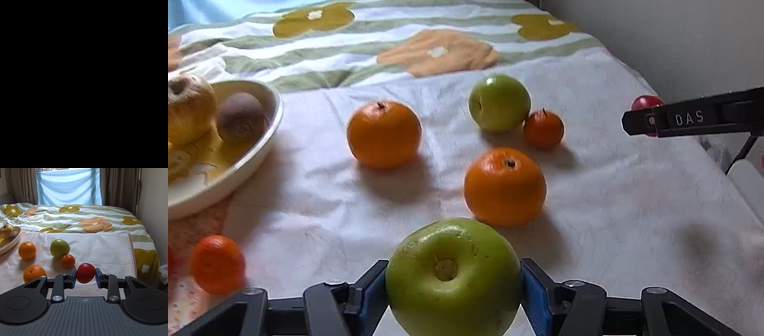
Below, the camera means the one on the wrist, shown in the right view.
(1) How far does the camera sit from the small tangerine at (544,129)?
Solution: about 31.6 centimeters
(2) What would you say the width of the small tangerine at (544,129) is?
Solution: about 3.6 centimeters
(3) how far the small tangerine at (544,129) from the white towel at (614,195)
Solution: about 8.3 centimeters
